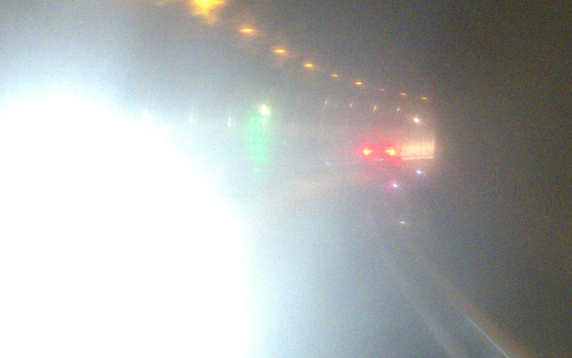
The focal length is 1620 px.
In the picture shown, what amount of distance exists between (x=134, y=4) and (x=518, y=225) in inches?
807

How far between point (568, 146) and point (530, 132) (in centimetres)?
384

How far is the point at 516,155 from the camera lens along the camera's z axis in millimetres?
23600

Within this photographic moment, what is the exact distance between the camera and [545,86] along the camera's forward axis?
66.2 feet

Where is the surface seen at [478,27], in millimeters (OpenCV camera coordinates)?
(3381, -2633, 28414)

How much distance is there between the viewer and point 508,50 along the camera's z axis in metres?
23.8

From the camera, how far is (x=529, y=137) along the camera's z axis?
2194 cm

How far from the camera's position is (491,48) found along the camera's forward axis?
27.0 metres

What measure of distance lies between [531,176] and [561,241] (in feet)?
11.7

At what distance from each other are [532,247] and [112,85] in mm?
31461

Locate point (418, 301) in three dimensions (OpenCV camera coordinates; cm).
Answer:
(136, 124, 1665)

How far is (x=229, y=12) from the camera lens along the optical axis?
141ft

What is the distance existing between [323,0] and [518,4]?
18.4 m

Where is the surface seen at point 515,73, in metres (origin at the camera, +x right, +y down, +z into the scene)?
(3.36, -1.54, 23.71)

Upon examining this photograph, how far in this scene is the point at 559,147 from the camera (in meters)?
18.9

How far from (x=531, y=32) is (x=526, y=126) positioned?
132 cm

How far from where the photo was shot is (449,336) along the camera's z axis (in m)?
13.4

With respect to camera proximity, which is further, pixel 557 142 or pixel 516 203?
pixel 516 203

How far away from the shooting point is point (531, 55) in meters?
21.2
